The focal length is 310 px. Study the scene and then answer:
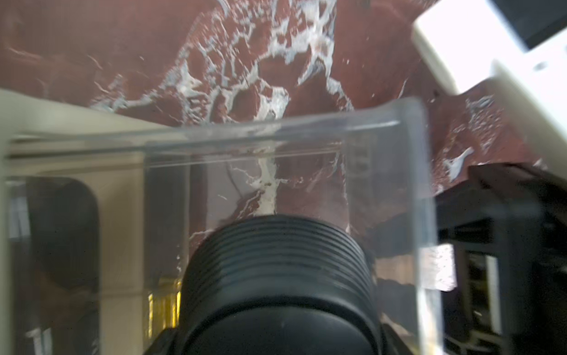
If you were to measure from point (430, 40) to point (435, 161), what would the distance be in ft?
0.440

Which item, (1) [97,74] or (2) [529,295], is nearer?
(2) [529,295]

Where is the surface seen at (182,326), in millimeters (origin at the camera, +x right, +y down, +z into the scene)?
(-25, 34, 76)

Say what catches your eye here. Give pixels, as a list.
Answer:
- clear drawer (420, 156)

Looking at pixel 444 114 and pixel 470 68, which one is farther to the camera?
pixel 444 114

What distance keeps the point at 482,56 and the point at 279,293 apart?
0.330 feet

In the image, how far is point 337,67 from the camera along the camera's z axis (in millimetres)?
221

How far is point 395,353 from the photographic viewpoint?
75 millimetres

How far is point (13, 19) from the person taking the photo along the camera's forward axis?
0.716 ft

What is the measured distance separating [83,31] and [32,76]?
5.1cm

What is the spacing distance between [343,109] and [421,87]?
2.27 inches

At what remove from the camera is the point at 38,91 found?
0.223 m

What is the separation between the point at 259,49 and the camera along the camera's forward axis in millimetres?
220

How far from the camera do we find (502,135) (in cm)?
22.5

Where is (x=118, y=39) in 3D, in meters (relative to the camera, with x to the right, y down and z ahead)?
(-0.122, -0.096, 0.220)

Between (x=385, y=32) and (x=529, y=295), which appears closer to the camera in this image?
(x=529, y=295)

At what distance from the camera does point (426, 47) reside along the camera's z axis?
0.374ft

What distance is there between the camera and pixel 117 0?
0.217 m
